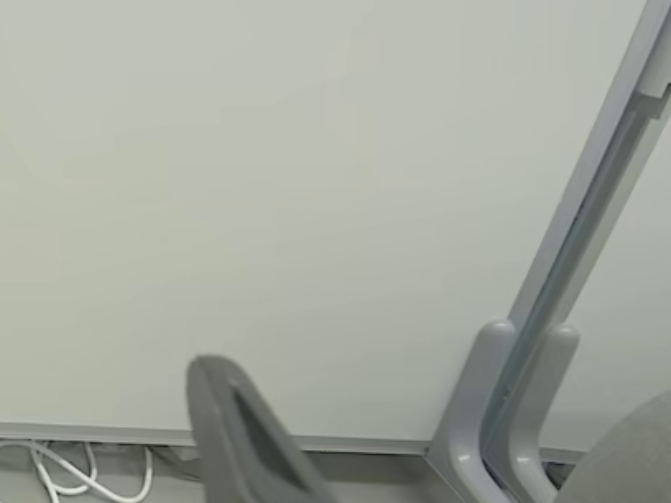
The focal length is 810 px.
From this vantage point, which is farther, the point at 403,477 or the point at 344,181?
the point at 403,477

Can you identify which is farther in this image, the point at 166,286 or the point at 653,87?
the point at 653,87

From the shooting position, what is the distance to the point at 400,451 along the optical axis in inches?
38.98

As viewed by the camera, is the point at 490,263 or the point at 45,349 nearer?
the point at 45,349

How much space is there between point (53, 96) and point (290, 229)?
0.264m

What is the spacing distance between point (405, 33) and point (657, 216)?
0.362 meters

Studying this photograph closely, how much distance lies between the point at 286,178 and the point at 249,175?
3.7cm

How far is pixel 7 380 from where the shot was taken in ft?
2.454

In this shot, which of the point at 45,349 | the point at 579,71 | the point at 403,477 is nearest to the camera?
the point at 45,349

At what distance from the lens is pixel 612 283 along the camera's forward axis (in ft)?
3.235

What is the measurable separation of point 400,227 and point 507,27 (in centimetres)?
19.7

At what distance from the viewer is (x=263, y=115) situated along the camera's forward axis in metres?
0.742

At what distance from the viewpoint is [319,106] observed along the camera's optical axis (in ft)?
2.492

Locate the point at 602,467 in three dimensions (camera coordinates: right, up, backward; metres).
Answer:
(0.203, -0.172, -0.713)

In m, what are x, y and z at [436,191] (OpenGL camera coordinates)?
(0.090, 0.056, -0.847)

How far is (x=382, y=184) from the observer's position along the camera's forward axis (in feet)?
2.691

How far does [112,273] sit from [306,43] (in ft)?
0.871

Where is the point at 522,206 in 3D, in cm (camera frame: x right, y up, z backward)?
(17.4, 4.2, -89.6)

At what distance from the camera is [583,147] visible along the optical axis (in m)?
0.892

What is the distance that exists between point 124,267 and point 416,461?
1.712ft

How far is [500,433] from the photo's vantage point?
1.024m

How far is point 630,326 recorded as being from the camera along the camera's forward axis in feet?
3.363

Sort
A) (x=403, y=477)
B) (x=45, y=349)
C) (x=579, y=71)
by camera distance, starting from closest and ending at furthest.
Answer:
1. (x=45, y=349)
2. (x=579, y=71)
3. (x=403, y=477)
